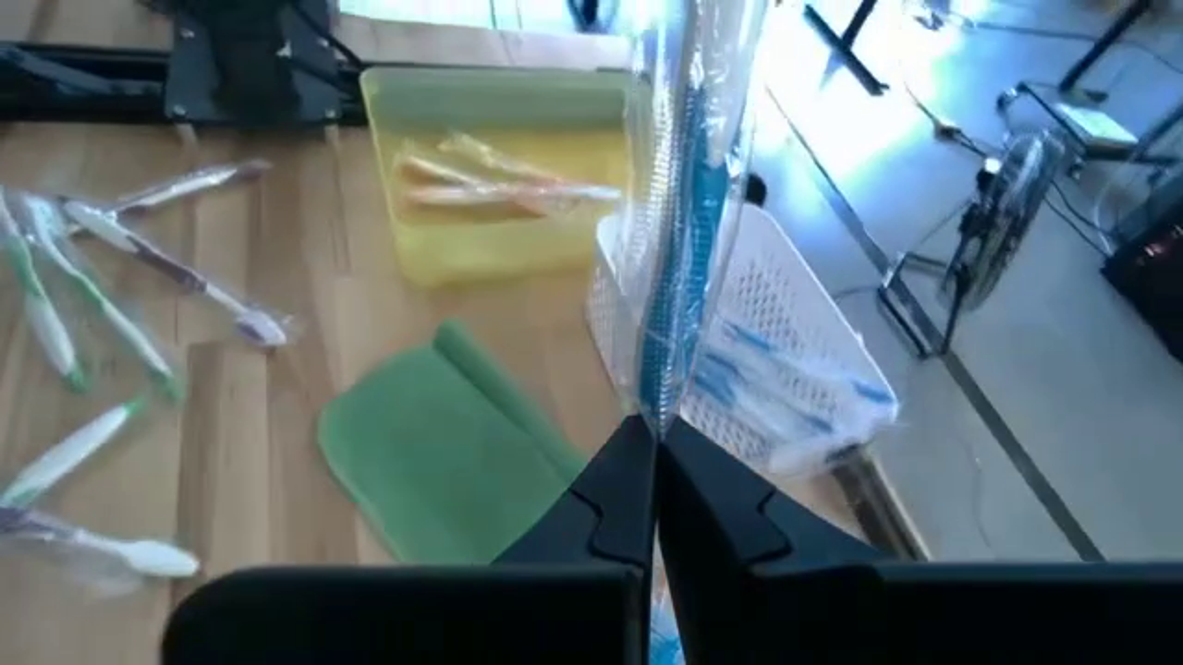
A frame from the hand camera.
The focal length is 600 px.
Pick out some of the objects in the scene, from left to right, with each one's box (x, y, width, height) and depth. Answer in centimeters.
1. green white toothbrush: [0, 187, 87, 205]; 34.8 cm
2. green white toothbrush: [0, 397, 148, 111]; 30.9 cm
3. purple white toothbrush: [0, 506, 200, 72]; 28.9 cm
4. green white toothbrush: [24, 196, 159, 205]; 37.7 cm
5. purple white toothbrush: [63, 201, 225, 146]; 37.8 cm
6. purple white toothbrush: [109, 159, 163, 53]; 43.2 cm
7. green cloth: [318, 321, 268, 244]; 35.9 cm
8. yellow plastic tray: [360, 66, 270, 220]; 57.9 cm
9. white plastic basket: [586, 205, 305, 268]; 45.6 cm
10. black fan: [878, 131, 187, 226]; 157.3 cm

